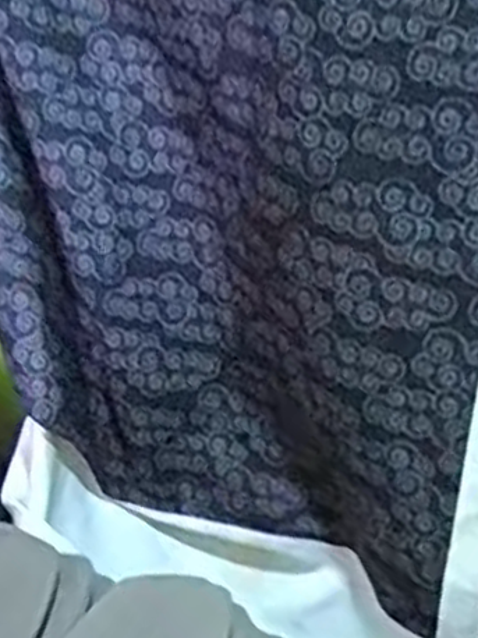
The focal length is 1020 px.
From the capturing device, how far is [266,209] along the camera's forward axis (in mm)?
726

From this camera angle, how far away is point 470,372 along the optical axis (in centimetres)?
66.7

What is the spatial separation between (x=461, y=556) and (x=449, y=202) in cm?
24.0

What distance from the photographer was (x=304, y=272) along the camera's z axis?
0.70 meters

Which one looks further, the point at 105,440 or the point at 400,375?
the point at 105,440

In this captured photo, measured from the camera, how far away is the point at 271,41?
66.5 centimetres

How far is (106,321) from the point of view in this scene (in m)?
0.82

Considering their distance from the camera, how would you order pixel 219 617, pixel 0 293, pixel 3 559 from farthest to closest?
pixel 0 293, pixel 3 559, pixel 219 617

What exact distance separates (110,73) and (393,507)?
0.39 metres

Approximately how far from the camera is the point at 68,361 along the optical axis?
2.656 ft

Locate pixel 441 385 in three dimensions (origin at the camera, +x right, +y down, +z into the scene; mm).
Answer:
(129, 44, 676)

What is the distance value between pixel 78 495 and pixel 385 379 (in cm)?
29.9

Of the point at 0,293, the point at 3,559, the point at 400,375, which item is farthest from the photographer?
the point at 0,293

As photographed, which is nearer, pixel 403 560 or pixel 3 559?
pixel 3 559

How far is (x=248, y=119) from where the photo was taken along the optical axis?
0.70 metres

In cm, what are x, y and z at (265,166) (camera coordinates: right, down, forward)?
(1.7, -10.3, 71.3)

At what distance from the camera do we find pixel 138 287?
0.83 m

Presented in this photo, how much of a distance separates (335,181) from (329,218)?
0.080 feet

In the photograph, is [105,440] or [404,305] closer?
[404,305]

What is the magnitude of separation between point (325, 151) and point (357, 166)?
0.075ft

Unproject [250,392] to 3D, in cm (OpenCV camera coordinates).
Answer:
(0.9, 6.1, 84.8)

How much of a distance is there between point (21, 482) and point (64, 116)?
0.29 metres

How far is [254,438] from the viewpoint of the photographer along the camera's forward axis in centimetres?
85.0
